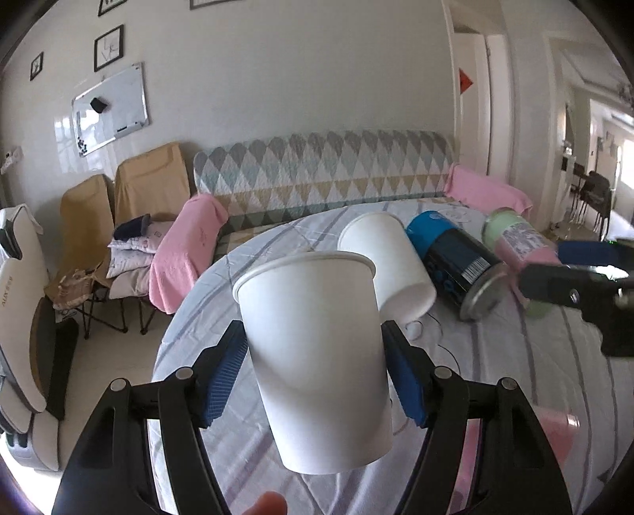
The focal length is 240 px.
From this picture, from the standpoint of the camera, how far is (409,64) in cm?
111.2

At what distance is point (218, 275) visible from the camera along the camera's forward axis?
0.889 feet

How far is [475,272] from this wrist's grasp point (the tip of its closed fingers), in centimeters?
13.4

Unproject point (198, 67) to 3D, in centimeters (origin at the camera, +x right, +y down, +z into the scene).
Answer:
(-61.5, -105.5, 90.8)

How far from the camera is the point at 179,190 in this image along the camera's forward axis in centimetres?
114.2

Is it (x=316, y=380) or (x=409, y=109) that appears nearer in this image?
(x=316, y=380)

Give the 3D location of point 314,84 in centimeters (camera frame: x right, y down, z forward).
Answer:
(1.8, -99.4, 111.1)

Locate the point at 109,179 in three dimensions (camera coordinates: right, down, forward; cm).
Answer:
(-125.7, -51.1, 107.3)

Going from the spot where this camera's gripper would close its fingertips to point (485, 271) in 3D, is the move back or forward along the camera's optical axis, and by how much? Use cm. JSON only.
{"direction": "forward", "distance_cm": 2.4}

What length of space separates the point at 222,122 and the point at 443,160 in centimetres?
135.1

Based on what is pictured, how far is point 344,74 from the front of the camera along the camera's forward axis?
110.9 centimetres

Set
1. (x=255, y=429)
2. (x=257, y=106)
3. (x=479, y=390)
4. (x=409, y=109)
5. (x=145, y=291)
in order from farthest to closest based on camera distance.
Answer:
(x=409, y=109)
(x=257, y=106)
(x=145, y=291)
(x=255, y=429)
(x=479, y=390)

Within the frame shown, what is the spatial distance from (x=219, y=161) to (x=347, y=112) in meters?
0.783

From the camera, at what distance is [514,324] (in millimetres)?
163

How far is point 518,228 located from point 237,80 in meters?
1.397

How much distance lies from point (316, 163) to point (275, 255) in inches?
40.07

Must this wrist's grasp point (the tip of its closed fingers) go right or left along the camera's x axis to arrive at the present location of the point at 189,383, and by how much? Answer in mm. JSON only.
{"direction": "left", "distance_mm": 40}

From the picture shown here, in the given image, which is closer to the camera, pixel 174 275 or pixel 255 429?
pixel 255 429

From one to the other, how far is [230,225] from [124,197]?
0.710 meters

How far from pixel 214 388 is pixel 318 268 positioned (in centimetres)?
5.8

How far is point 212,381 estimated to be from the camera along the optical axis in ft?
0.230

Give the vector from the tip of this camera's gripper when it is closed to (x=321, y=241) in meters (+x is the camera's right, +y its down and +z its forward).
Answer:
(0.014, -0.060, 0.185)

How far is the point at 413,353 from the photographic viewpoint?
8.4cm

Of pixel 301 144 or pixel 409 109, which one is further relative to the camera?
pixel 409 109

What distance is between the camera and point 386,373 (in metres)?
0.095

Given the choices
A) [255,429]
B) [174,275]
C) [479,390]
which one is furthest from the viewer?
[174,275]

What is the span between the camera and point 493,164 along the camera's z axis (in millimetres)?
1881
